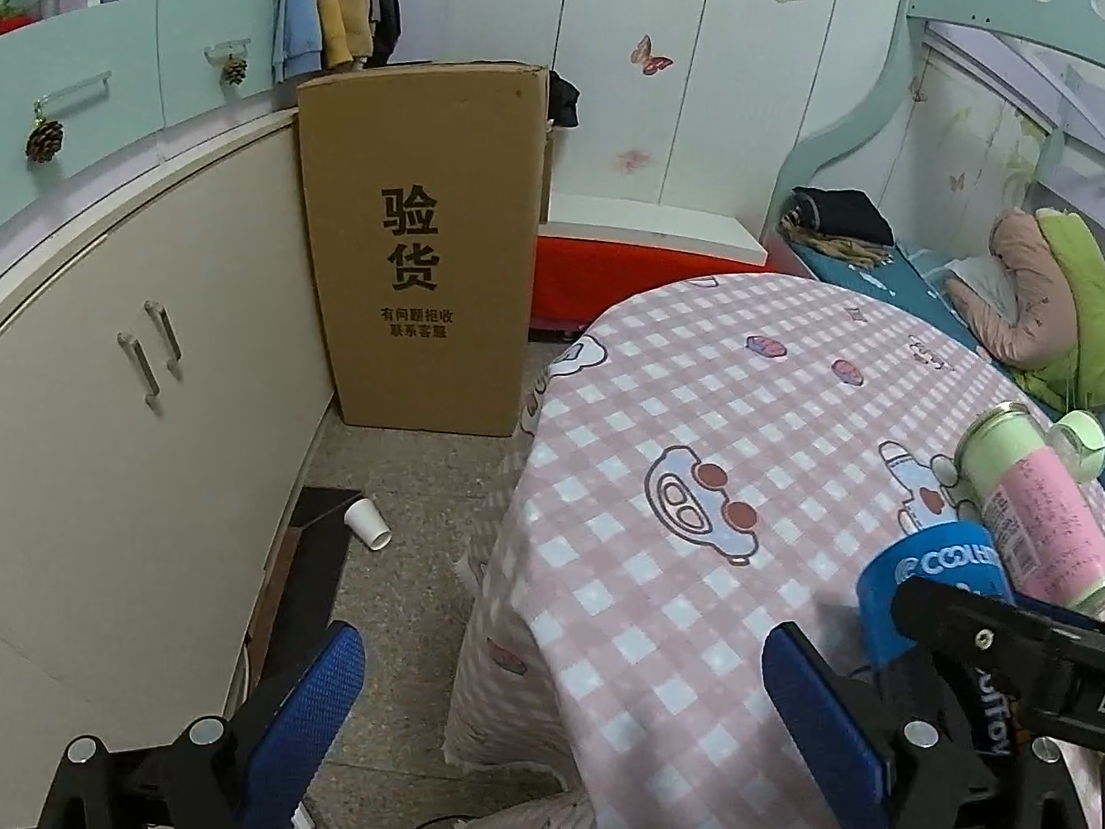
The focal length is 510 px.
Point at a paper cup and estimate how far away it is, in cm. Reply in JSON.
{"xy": [367, 521], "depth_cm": 99.4}
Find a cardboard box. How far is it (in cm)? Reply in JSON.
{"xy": [419, 254], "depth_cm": 88.8}
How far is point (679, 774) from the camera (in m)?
0.15
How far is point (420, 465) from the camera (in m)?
1.17
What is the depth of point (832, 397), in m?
0.30
